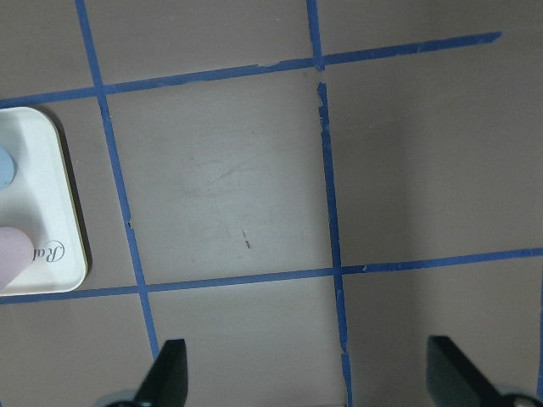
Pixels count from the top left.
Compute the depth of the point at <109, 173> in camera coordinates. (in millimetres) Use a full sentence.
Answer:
Along the camera's viewing axis, the point at <109, 173> is 454mm out.
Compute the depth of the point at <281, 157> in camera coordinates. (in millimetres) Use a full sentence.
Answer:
Along the camera's viewing axis, the point at <281, 157> is 440mm out.
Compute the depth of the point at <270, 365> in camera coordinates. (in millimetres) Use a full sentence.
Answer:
Along the camera's viewing axis, the point at <270, 365> is 508mm out.
